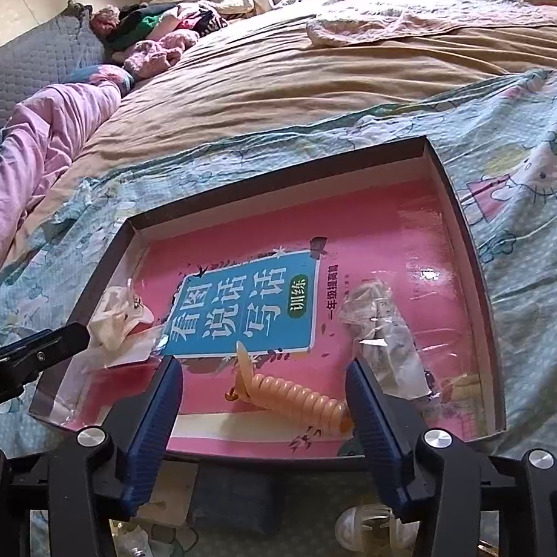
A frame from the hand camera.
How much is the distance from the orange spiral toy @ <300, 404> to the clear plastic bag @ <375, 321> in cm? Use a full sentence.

The distance separating the orange spiral toy @ <300, 404> and the clear plastic bag @ <375, 321> is roughly 5.6 cm.

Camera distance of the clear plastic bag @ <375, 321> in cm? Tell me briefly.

The clear plastic bag @ <375, 321> sits 17.4 cm from the camera.

